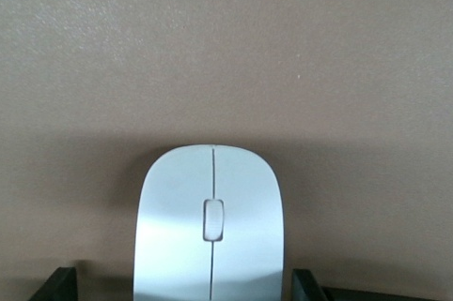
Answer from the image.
**Question:** Tell me the gap between the fingertips and the white mouse at (210, 248). No need to be exact.
**Answer:** around 4 centimeters

